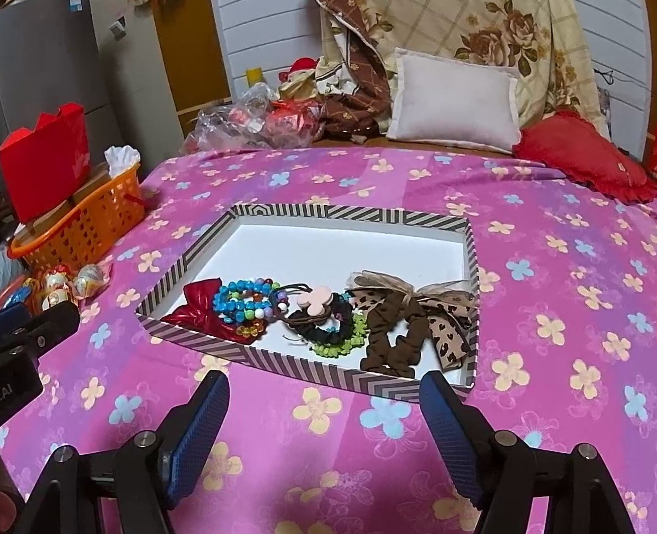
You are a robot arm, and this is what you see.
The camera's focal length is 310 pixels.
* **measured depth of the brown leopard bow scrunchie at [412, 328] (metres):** 0.247
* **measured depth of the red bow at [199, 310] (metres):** 0.298
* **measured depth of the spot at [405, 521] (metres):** 0.147
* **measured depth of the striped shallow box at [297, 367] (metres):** 0.229
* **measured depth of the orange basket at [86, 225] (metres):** 0.438
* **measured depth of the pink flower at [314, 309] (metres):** 0.282
